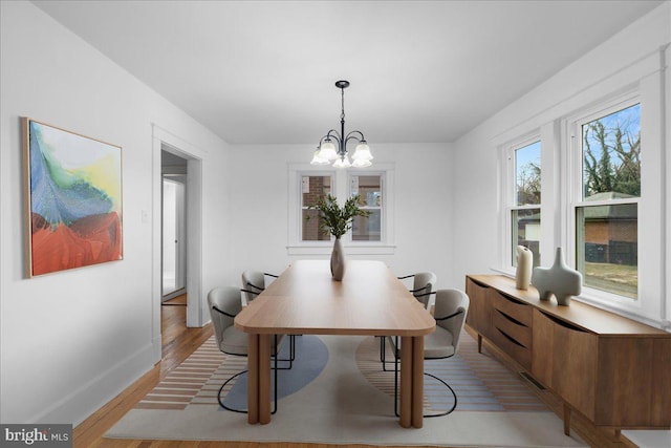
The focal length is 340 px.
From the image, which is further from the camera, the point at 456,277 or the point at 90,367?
the point at 456,277

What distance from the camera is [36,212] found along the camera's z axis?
2.00m

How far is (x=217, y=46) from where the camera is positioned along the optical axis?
245 centimetres

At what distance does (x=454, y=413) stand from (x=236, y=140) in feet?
15.1

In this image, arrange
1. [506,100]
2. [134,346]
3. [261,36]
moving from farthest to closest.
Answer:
1. [506,100]
2. [134,346]
3. [261,36]

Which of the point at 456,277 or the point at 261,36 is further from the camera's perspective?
the point at 456,277

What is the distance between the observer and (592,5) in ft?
6.57

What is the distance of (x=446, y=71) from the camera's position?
2883 mm

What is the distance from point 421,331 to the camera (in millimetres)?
1812

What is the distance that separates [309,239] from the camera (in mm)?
5777

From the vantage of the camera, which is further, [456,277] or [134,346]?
[456,277]

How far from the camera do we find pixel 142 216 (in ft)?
10.2

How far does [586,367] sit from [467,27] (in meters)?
2.18

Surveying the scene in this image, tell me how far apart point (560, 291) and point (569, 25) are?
5.82ft

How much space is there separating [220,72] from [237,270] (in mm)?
3494

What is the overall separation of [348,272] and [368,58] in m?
2.07

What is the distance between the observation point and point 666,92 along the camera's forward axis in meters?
1.97

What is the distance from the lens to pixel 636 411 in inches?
73.4

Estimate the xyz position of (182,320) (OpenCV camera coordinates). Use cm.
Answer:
(-215, 136, 481)

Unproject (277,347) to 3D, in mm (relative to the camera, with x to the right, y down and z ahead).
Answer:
(-420, 894, 2471)

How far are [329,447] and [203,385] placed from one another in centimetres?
131

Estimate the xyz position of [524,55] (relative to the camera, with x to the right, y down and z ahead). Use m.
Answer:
(1.43, -1.28, 2.59)

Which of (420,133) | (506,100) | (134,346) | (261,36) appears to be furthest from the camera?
(420,133)
